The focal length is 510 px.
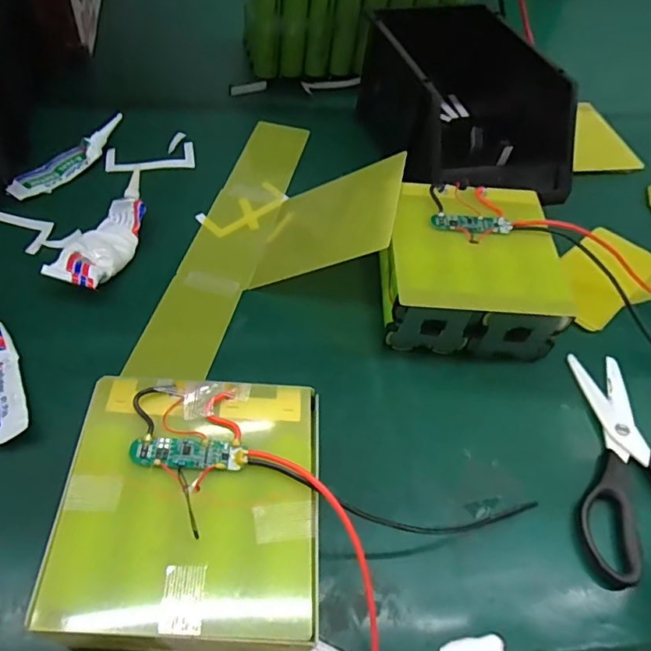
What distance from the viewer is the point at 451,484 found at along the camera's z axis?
372mm

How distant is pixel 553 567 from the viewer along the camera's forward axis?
34.8 cm

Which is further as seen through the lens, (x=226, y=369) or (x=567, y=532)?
(x=226, y=369)

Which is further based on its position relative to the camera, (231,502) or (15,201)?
(15,201)

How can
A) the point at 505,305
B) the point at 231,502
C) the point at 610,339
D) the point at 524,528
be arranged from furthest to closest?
the point at 610,339 → the point at 505,305 → the point at 524,528 → the point at 231,502

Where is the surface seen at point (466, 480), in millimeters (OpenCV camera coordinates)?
(101, 113, 377)

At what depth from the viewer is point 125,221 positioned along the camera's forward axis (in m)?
0.49

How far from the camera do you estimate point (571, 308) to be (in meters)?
0.41

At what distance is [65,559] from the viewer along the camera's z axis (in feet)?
0.79

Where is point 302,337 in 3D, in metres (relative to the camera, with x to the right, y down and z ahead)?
(-0.022, 0.011, 0.451)

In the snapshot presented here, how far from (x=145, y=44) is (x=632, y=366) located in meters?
0.96

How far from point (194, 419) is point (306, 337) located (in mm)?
166

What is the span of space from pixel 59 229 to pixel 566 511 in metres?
0.53

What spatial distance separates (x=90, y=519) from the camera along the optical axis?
25.6cm

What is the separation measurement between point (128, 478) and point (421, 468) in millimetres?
207

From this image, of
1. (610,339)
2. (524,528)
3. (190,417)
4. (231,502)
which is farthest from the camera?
(610,339)

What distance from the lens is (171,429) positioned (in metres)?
0.30

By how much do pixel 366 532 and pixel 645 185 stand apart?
1.783ft

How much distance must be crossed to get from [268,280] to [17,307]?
0.22m

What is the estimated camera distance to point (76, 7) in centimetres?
64.9

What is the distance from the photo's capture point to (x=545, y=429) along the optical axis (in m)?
0.42

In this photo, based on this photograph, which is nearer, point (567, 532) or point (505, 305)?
point (567, 532)

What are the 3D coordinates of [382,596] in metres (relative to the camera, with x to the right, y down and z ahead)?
(0.035, 0.170, 0.317)
